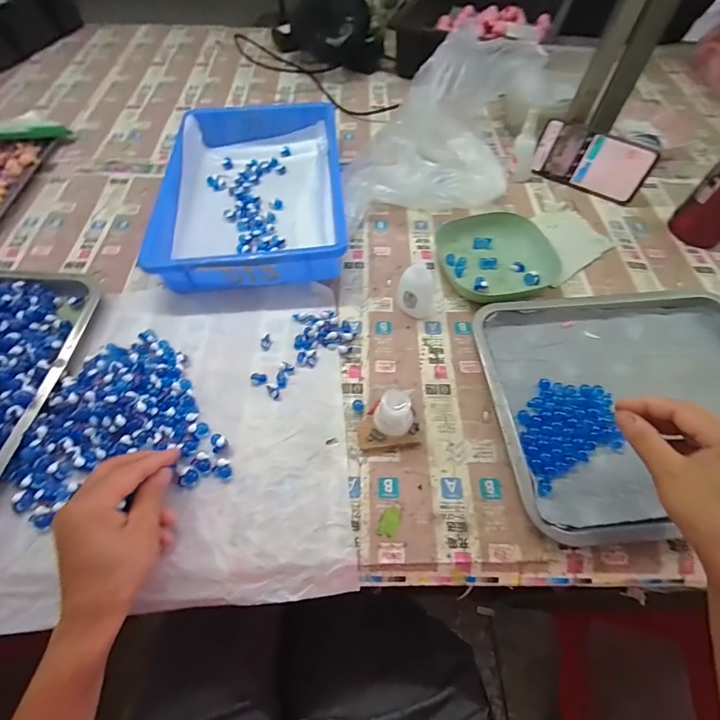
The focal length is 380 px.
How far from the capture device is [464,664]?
0.43 m

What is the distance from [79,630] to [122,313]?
33.6 cm

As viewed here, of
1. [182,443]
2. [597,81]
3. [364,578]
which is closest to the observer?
[364,578]

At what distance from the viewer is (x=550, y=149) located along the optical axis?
60.0cm

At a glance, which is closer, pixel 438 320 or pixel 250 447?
pixel 250 447

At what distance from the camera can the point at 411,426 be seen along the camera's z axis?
0.38m

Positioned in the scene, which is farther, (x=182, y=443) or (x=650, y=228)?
(x=650, y=228)

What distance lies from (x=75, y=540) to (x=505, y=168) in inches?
28.08

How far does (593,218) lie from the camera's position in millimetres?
564

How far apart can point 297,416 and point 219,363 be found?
116 millimetres

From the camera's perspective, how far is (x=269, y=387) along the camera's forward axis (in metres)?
0.41

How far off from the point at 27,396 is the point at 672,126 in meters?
1.06

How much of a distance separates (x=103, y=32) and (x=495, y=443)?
1.20 meters

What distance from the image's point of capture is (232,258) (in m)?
0.45

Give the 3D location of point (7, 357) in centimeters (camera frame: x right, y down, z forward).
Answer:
(-38.2, -0.3, 41.6)

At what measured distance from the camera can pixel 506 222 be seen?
1.774ft

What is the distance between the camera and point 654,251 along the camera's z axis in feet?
1.77

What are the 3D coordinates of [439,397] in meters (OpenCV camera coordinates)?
(0.086, 0.041, 0.417)

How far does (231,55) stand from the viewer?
2.882ft

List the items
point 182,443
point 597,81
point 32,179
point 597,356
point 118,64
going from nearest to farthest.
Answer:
point 182,443
point 597,356
point 597,81
point 32,179
point 118,64

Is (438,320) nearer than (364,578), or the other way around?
(364,578)

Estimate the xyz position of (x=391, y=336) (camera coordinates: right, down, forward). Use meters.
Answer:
(0.038, -0.028, 0.461)

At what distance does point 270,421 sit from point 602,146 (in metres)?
0.61
